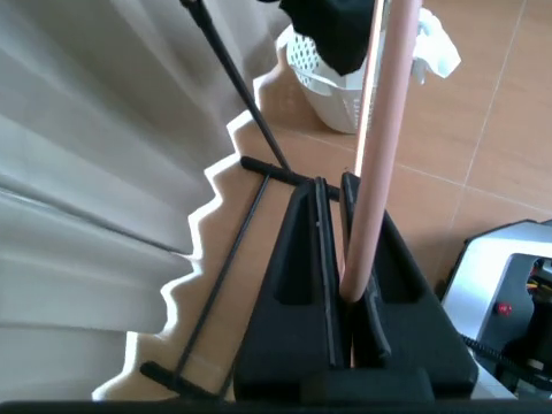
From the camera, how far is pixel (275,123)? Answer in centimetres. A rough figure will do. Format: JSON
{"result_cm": 145}
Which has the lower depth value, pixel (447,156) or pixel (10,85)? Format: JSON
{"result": "pixel (10,85)"}
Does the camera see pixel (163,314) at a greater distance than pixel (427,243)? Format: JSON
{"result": true}
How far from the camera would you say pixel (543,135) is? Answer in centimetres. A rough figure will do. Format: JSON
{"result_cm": 117}
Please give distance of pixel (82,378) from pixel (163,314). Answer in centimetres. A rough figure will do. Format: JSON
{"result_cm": 30}
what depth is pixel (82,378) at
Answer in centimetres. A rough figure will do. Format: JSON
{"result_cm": 110}
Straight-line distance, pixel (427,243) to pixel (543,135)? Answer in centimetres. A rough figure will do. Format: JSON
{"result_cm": 53}
